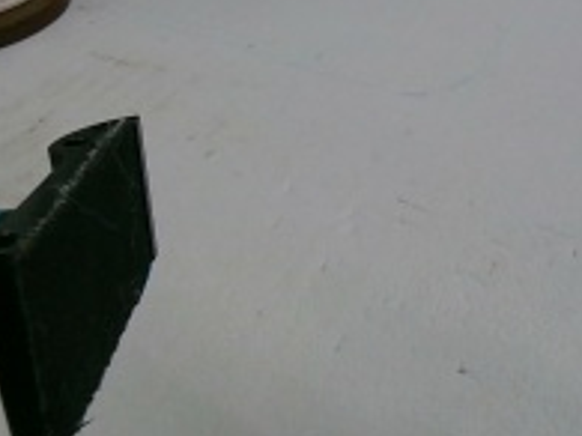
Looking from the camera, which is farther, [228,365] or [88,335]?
[228,365]

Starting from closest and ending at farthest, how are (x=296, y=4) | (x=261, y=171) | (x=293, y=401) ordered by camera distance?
(x=293, y=401) → (x=261, y=171) → (x=296, y=4)

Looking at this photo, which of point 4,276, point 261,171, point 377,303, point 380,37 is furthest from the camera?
point 380,37

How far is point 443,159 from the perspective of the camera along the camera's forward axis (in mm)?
260

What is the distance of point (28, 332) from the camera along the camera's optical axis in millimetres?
73

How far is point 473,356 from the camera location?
19.5cm

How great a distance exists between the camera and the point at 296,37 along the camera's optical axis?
1.108 feet

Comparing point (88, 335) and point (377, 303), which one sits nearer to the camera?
point (88, 335)

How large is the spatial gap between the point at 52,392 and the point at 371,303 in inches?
5.72

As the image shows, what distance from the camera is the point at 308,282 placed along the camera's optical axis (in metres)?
0.221

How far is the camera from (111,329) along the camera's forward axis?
9.6 centimetres

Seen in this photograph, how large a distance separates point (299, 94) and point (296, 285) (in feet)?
0.371

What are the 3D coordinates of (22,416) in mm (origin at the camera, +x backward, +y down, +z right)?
(-77, 23, -31)

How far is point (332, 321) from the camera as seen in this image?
0.686 feet

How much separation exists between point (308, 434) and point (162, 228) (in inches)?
3.90

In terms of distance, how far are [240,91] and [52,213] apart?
23.5 centimetres

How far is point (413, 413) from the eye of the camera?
184 millimetres

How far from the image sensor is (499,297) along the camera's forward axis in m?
0.209

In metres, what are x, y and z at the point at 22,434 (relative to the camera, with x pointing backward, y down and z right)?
(-0.078, 0.025, -0.031)

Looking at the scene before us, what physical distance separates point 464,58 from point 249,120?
0.366 feet

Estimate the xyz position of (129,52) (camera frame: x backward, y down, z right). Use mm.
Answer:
(-340, -87, -83)

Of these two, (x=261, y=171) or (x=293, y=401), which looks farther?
(x=261, y=171)

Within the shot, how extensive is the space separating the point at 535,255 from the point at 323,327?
78 millimetres
